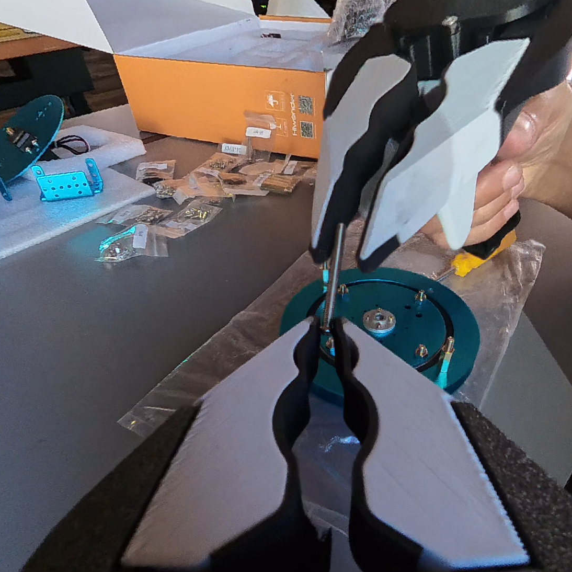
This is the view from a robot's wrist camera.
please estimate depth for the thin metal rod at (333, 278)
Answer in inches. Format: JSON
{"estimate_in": 5.6}
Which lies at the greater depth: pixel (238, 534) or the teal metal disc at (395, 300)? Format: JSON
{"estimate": "teal metal disc at (395, 300)"}
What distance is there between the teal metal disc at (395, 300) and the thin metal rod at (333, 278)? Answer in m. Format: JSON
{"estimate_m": 0.139}
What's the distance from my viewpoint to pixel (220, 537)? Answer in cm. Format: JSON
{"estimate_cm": 6.2}
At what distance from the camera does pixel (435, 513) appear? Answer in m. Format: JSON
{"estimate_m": 0.062}
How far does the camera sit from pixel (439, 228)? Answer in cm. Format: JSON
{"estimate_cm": 23.3}
